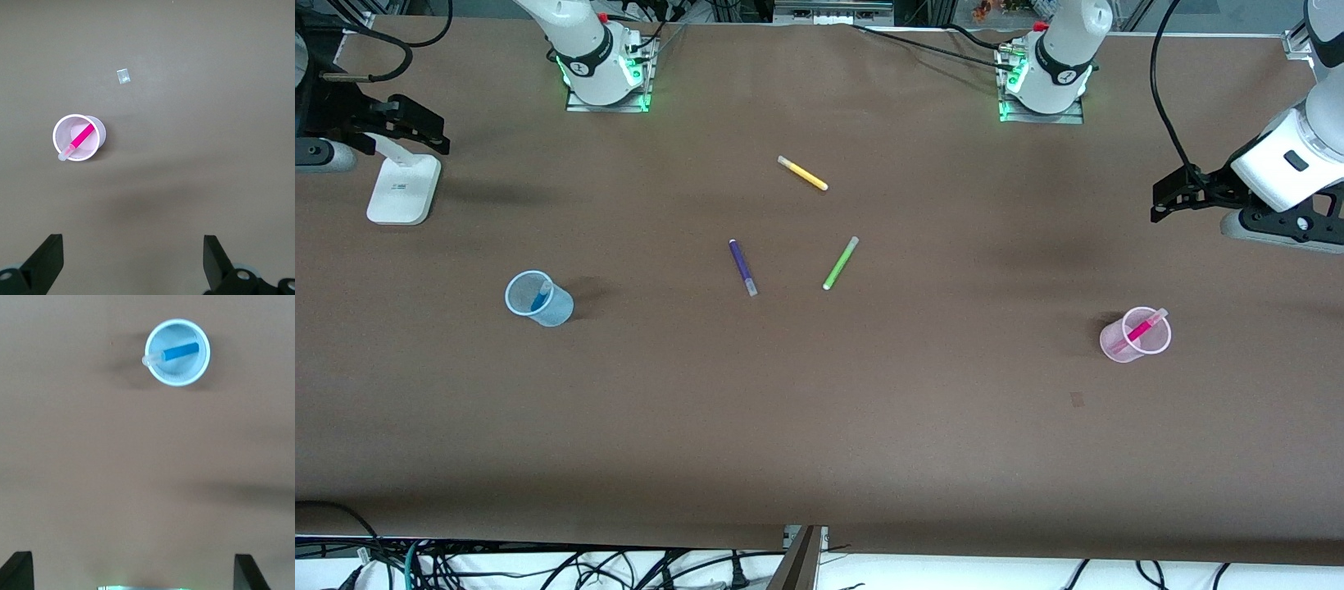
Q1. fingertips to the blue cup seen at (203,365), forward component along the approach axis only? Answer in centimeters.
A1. 33.3 centimeters.

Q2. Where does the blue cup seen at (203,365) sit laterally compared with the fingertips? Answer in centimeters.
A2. Right: 7.6 centimeters.

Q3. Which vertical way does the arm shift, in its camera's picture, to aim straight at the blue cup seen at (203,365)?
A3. Up.

